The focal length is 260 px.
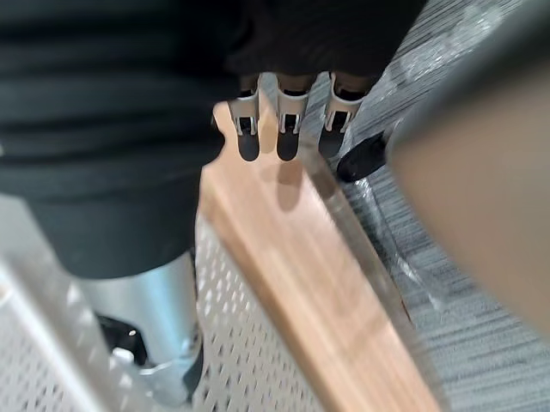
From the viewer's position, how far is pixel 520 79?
0.100 m

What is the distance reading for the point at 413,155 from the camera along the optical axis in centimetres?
15.6

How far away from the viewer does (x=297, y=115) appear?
13.6 cm

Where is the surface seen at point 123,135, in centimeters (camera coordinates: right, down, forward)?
(-2.8, -1.6, 5.0)

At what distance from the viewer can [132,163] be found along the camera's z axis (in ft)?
0.170

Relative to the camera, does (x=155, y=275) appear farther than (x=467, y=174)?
No

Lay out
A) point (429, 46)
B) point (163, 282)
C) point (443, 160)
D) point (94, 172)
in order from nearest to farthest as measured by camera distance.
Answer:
point (94, 172) < point (163, 282) < point (443, 160) < point (429, 46)

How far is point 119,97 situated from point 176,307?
0.055 meters

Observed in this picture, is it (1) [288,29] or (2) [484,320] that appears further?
(2) [484,320]

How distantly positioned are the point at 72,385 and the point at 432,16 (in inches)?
36.94

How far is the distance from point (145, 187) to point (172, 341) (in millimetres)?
47

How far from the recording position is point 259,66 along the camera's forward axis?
64mm

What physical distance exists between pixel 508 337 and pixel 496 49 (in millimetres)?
886

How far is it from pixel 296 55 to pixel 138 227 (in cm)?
5.6

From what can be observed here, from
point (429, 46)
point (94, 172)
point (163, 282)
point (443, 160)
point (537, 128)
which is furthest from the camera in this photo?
point (429, 46)

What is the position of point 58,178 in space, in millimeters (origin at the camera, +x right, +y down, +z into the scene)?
(-40, -7, 49)

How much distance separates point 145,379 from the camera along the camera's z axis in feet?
0.254

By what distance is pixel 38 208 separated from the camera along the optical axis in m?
0.055

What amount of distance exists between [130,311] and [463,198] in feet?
0.522

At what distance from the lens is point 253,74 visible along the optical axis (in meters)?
0.068

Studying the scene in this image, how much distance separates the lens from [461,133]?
12.5 centimetres

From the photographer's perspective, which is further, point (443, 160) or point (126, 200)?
point (443, 160)

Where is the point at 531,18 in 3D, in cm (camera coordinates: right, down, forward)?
(10.8, -8.1, 10.1)
